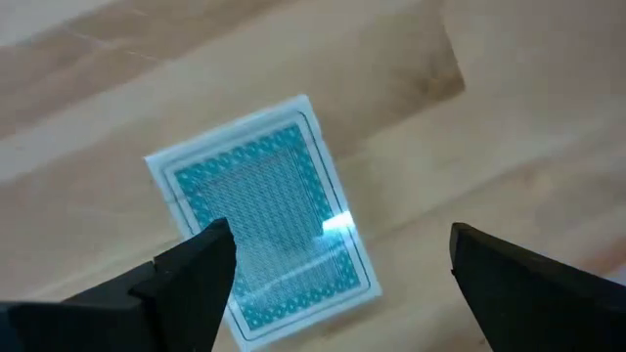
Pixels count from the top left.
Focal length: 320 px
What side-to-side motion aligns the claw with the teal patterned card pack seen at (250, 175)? left by 3.7 centimetres
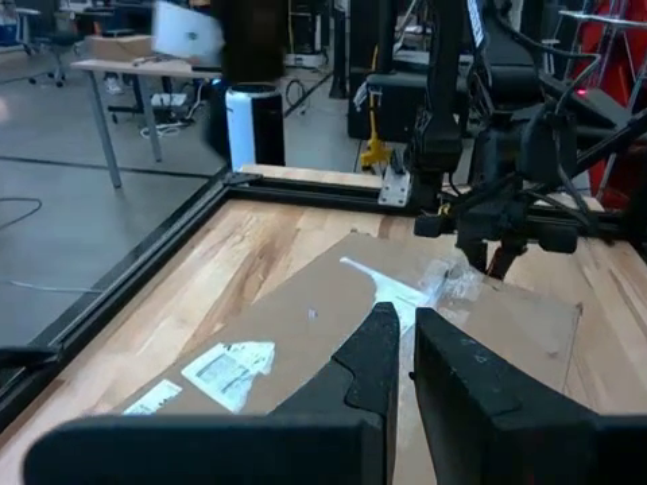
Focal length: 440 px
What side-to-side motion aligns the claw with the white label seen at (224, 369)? left by 10.9 centimetres
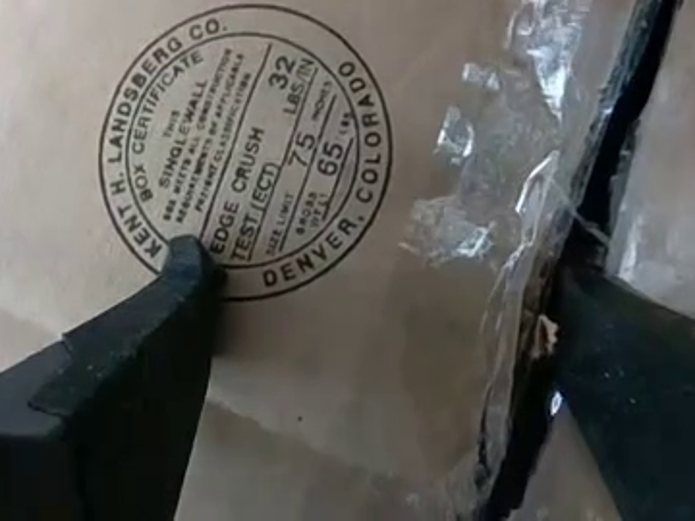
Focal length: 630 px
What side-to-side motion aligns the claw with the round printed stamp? left by 2.5 centimetres
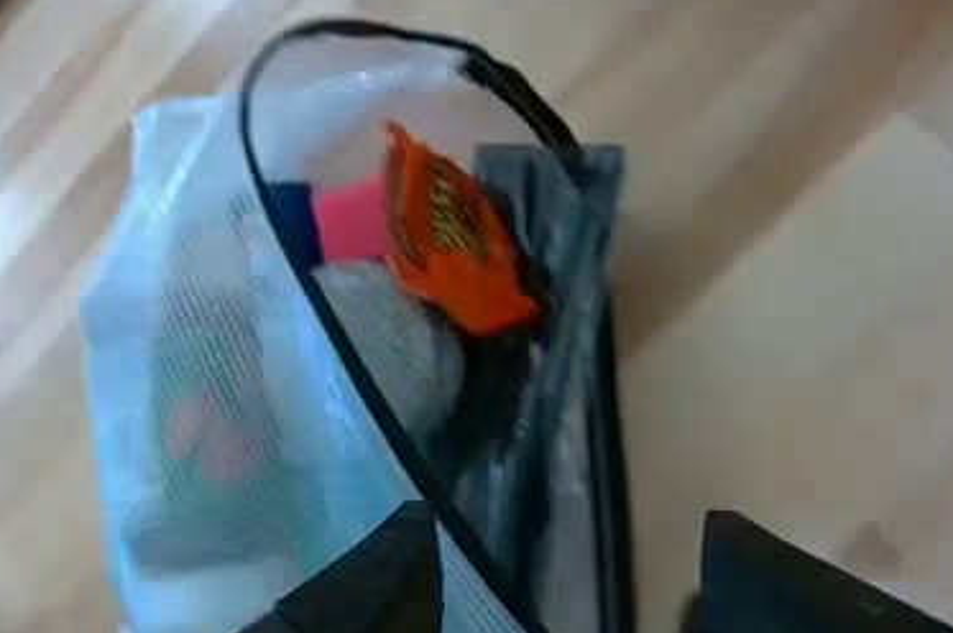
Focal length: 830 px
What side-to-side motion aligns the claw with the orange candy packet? left by 2.4 centimetres
